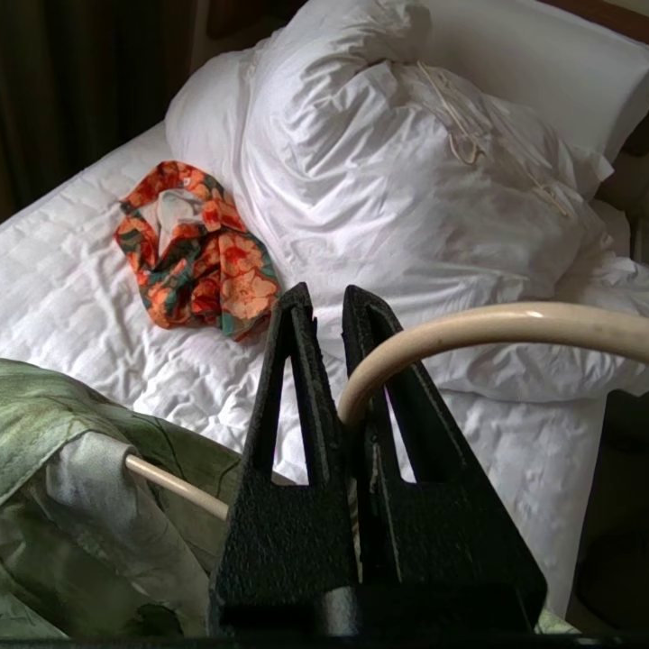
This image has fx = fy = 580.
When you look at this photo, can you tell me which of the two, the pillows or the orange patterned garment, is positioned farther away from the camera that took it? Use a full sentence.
Checking the pillows against the orange patterned garment, the farther from the camera turns out to be the pillows.

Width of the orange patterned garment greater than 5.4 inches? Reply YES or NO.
YES

